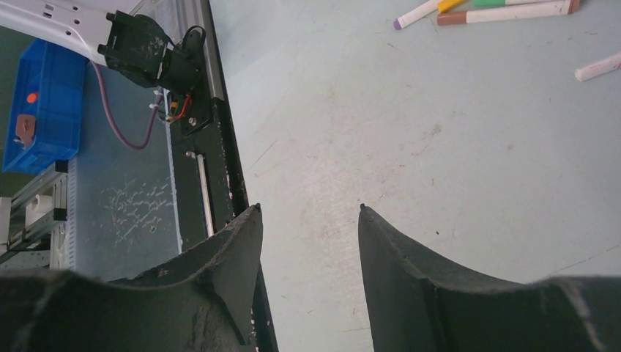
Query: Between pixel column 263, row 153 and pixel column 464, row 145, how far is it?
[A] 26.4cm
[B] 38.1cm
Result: [A] 26.4cm
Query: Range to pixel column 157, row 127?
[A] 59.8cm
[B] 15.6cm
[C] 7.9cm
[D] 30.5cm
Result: [A] 59.8cm
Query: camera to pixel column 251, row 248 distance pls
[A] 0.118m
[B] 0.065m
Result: [A] 0.118m
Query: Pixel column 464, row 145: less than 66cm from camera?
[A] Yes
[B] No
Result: [A] Yes
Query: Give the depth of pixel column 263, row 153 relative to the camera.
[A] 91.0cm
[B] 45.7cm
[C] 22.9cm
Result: [B] 45.7cm
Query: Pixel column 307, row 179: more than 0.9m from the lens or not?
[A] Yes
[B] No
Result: [B] No
